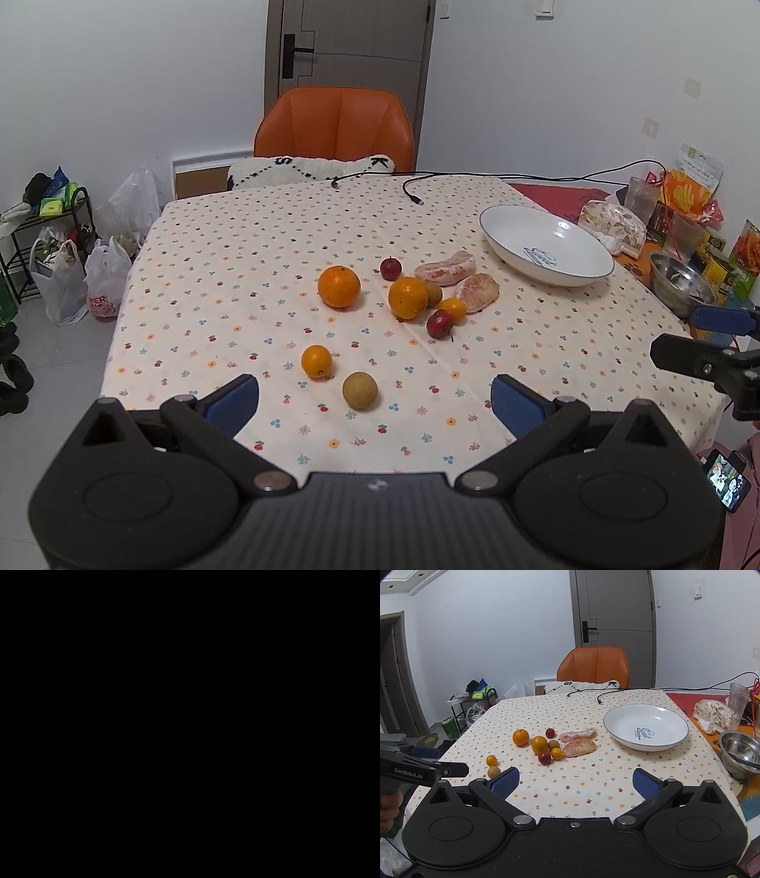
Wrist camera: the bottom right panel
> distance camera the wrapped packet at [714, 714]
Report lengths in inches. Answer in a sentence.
The estimated depth of the wrapped packet at [714, 714] from the camera is 15.1 inches.
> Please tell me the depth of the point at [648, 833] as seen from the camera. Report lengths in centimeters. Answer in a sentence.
From where the picture was taken, the point at [648, 833] is about 4.7 centimeters away.
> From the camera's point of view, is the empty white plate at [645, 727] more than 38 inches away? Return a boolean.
false
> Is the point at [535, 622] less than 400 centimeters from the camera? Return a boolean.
true
